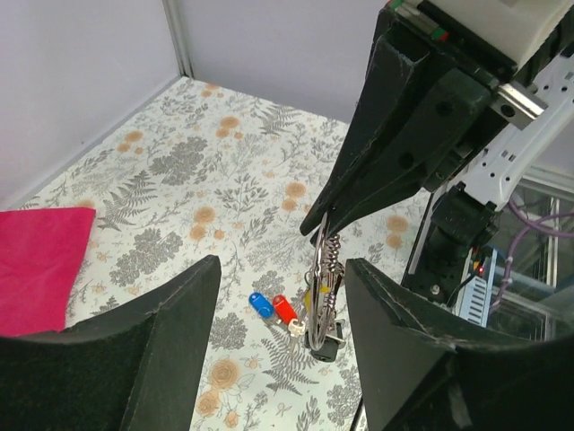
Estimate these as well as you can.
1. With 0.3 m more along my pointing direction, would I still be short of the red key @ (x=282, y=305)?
no
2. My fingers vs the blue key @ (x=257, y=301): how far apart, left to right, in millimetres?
Best guess: 44 mm to the left.
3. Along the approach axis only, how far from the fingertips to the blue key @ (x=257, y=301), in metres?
0.168 m from the fingertips.
